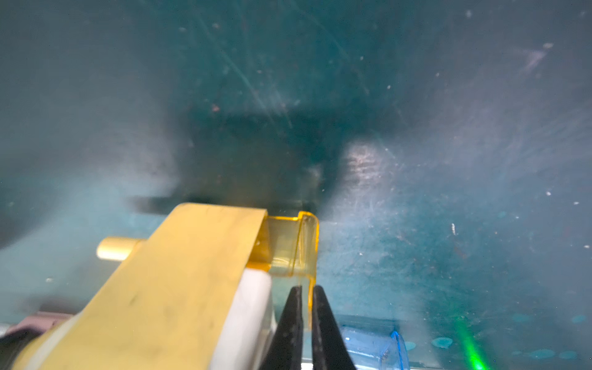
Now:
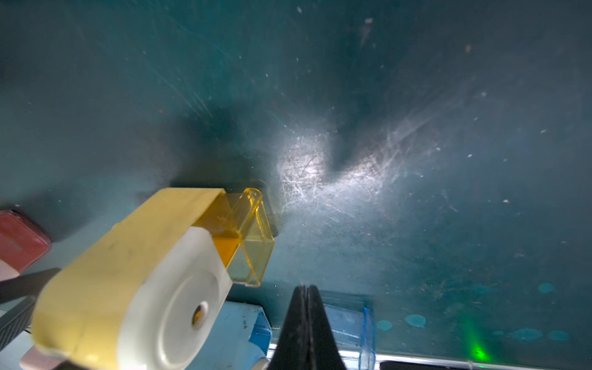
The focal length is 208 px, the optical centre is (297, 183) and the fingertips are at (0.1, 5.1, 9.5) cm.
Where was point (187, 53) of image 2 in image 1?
[285, 38]
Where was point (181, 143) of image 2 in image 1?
[233, 152]
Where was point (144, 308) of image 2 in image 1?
out of view
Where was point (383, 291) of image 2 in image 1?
[421, 317]
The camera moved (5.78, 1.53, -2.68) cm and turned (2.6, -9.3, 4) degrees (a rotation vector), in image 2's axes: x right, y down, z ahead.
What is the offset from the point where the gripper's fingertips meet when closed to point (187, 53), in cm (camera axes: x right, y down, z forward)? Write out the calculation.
In image 1: (285, 38)
Lens distortion: small
Without the rotation = (285, 38) rotated by (-2.6, 9.3, -4) degrees = (309, 52)
Shift in x = 309 - 187 = 122 px
Pixels from centre = 309 - 297 = 12 px
Depth = (focal length · move right - pixels from centre · move ahead) / shift = (208 · 5.78 - 12 · (-2.68)) / 122 = (1202.24 - (-32.16)) / 122 = 1234.4 / 122 = 10.1 cm
Right of the camera ≈ -5.4 cm
Down from the camera ≈ -5.9 cm
Offset = (right, down, depth) - fingertips = (-5.4, -5.9, 10.1) - (0.1, 5.1, 9.5) = (-5.5, -11.0, 0.6) cm
Would the fingertips close on that exact spot? no
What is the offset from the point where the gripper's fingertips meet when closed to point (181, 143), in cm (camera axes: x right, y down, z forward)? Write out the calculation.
In image 1: (233, 152)
Lens distortion: small
Without the rotation = (233, 152) rotated by (-2.6, 9.3, -4) degrees = (267, 166)
Shift in x = 267 - 181 = 86 px
Pixels from centre = 267 - 297 = -30 px
Depth = (focal length · move right - pixels from centre · move ahead) / shift = (208 · 5.78 - (-30) · (-2.68)) / 86 = (1202.24 - 80.4) / 86 = 1121.84 / 86 = 13.0 cm
Right of the camera ≈ -7.3 cm
Down from the camera ≈ -2.3 cm
Offset = (right, down, depth) - fingertips = (-7.3, -2.3, 13.0) - (0.1, 5.1, 9.5) = (-7.4, -7.4, 3.5) cm
Would the fingertips close on that exact spot? no
